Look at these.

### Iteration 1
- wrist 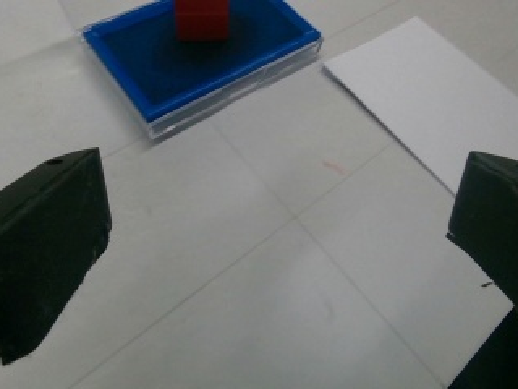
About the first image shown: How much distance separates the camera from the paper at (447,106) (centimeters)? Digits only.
24.2

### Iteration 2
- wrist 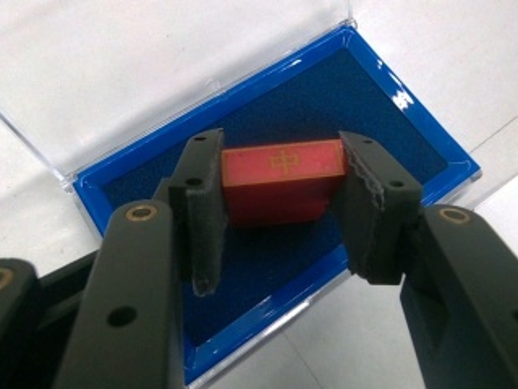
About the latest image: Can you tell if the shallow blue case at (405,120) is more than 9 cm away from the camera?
Yep.

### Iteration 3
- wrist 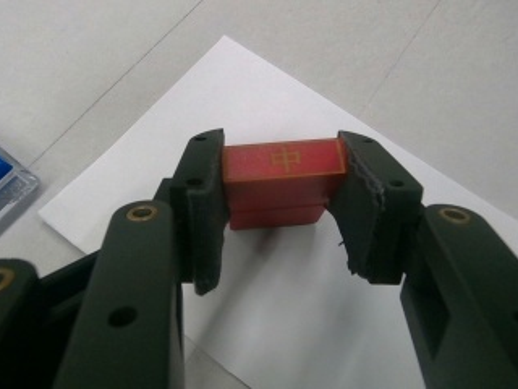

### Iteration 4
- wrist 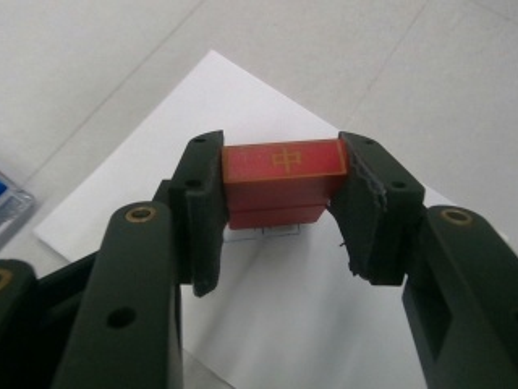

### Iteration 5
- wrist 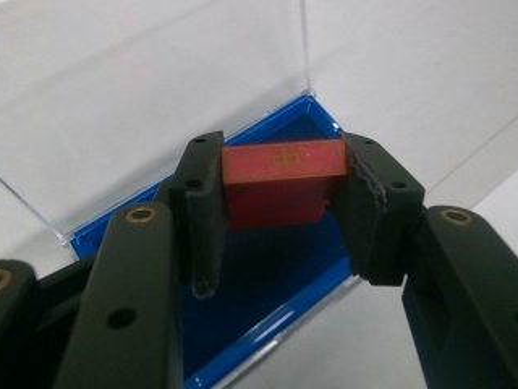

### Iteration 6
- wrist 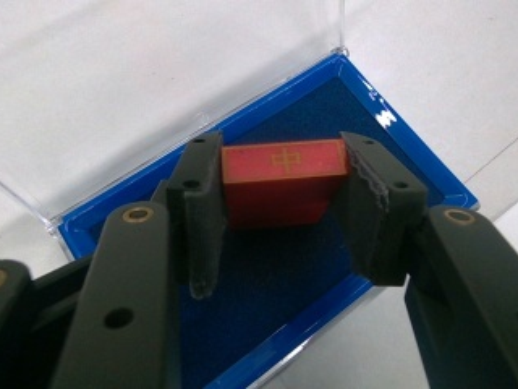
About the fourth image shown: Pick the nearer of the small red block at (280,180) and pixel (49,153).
small red block at (280,180)
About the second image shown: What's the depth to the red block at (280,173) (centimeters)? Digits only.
9.9
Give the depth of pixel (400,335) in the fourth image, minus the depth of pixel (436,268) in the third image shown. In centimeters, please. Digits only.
5.8
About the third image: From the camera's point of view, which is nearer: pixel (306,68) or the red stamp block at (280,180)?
red stamp block at (280,180)
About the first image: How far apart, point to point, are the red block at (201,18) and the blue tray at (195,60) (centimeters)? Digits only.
2.5
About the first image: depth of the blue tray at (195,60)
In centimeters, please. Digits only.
21.8
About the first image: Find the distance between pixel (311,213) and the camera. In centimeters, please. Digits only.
19.5
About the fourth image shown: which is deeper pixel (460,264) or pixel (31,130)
pixel (31,130)
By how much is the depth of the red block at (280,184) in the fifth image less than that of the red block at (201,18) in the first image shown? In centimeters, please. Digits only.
11.1
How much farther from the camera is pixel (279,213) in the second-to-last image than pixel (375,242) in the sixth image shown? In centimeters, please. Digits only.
3.4
